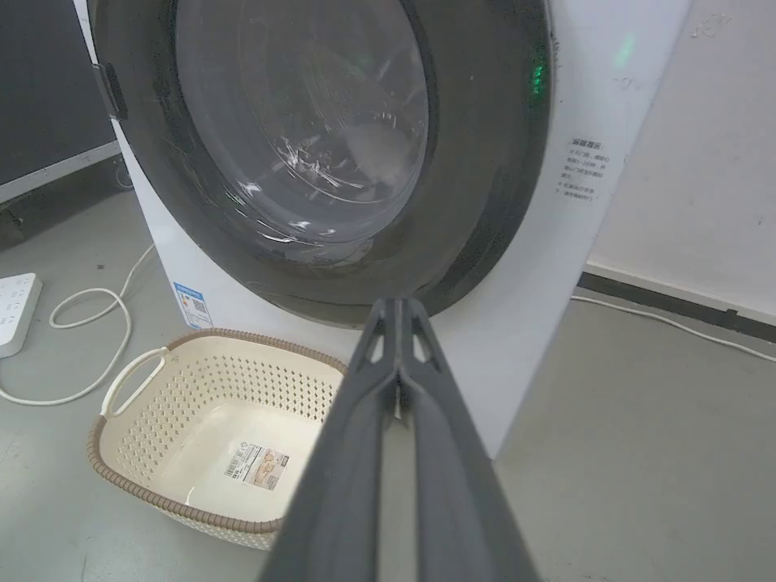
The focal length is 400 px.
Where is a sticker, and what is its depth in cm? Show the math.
Location: (255, 467)
Edge pixels: (233, 457), (282, 473)
Span in pixels = sqrt((282 - 233)^2 + (473 - 457)^2) = 52 px
Real span: about 8.0 cm
Depth = focal length * real span / span in pixels = 400 * 8.0 / 52 = 61.5 cm
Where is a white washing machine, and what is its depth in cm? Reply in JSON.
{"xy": [377, 144], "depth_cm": 41.2}
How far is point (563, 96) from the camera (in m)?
0.283
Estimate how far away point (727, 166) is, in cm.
68.4
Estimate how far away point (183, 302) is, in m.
0.714
